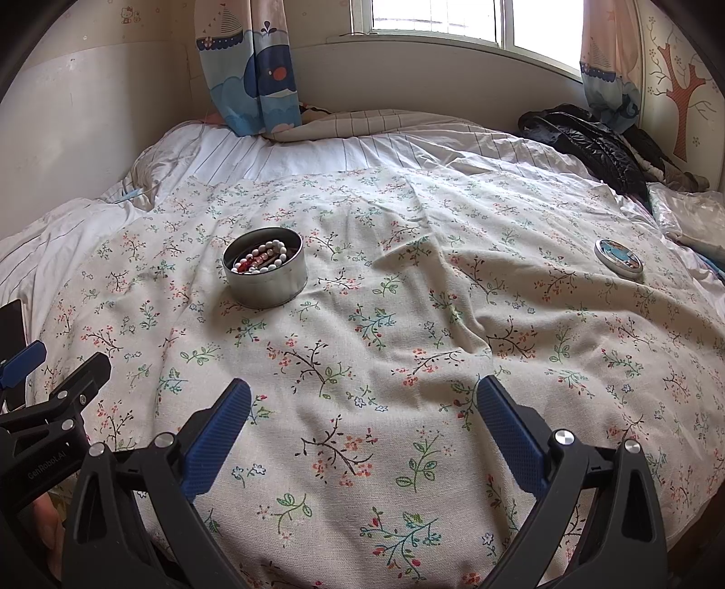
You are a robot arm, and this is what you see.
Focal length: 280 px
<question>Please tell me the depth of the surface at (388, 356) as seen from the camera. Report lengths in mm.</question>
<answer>The camera is 244 millimeters from the surface at (388, 356).</answer>
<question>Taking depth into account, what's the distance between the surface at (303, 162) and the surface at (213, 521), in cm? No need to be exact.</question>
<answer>My estimate is 78 centimeters.</answer>
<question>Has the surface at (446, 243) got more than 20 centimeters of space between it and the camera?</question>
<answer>Yes</answer>
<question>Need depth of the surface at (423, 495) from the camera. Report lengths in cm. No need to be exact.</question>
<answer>Close to 14 centimeters.</answer>
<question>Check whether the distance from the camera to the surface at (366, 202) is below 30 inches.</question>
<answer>Yes</answer>
